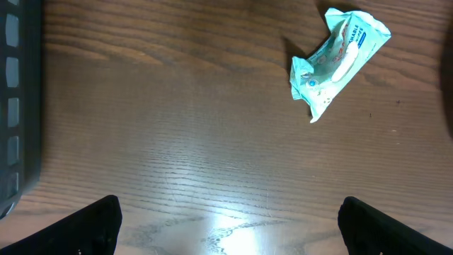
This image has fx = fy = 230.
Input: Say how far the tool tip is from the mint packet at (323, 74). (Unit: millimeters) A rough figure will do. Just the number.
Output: 196
